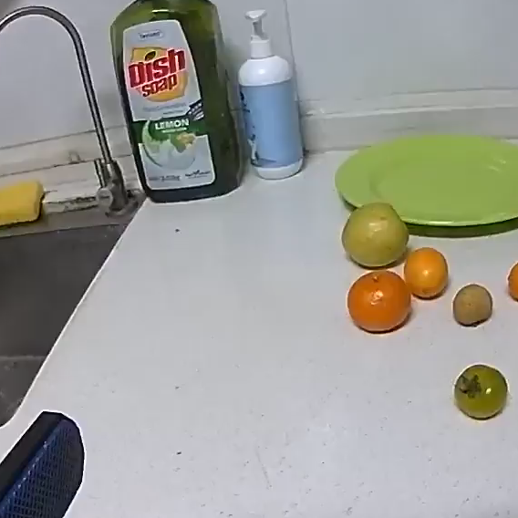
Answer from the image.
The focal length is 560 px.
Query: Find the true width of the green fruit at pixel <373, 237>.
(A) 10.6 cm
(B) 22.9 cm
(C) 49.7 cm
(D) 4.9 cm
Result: D
